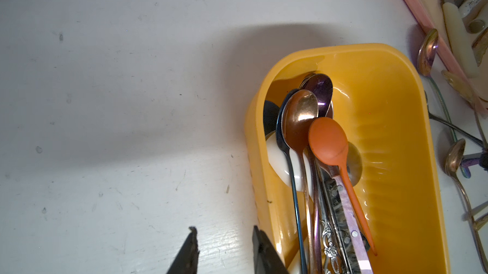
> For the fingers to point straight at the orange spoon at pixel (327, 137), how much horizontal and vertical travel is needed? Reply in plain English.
9.7 centimetres to the right and 0.9 centimetres up in the end effector's frame.
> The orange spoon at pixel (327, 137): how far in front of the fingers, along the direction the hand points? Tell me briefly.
9.2 centimetres or so.
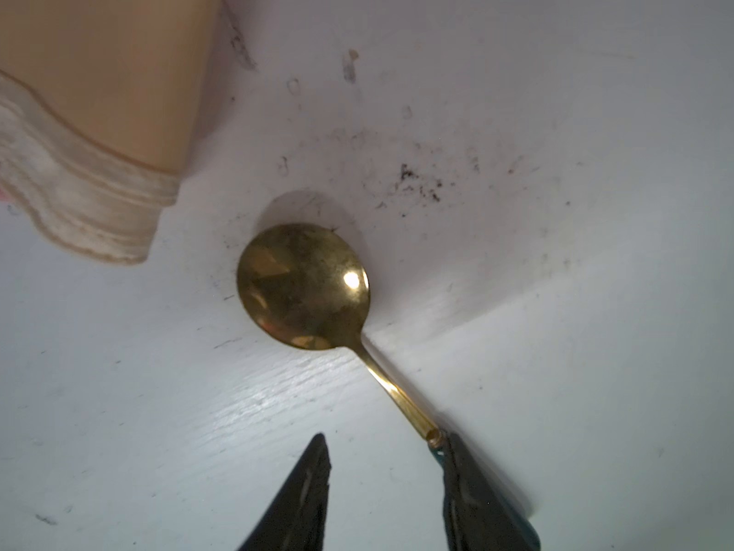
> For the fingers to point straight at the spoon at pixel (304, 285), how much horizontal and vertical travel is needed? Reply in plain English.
2.5 centimetres to the left and 4.0 centimetres up in the end effector's frame.
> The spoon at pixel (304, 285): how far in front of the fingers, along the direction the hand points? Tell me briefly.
2.5 centimetres or so.
